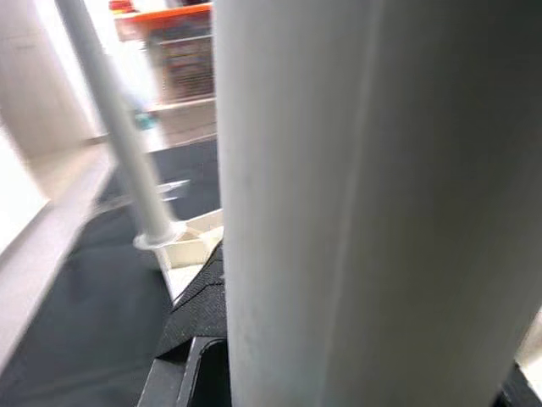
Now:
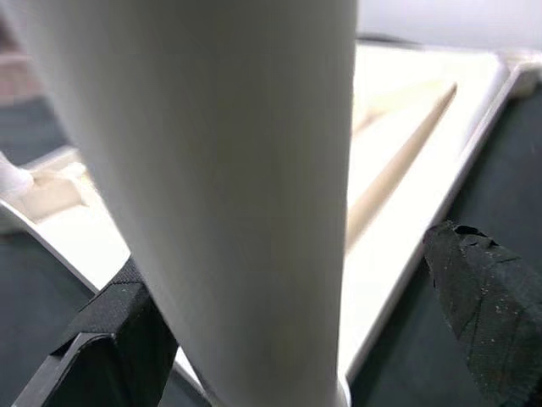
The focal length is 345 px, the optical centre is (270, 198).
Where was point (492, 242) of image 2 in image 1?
out of view
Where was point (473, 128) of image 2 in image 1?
out of view
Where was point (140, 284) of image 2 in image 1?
on the gripper
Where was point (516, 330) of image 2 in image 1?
out of view
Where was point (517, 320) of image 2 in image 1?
out of view
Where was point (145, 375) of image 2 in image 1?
on the gripper
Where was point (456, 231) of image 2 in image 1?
out of view
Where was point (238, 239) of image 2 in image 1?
out of view
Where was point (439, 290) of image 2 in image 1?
out of view
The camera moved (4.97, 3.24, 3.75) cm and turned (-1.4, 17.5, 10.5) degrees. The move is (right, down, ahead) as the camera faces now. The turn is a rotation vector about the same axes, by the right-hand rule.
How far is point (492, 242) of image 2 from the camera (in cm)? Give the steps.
In image 1: out of view, so can't triangulate
Estimated depth ≈ 8.2 cm
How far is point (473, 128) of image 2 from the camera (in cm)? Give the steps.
In image 1: out of view, so can't triangulate
Estimated depth ≈ 27.6 cm
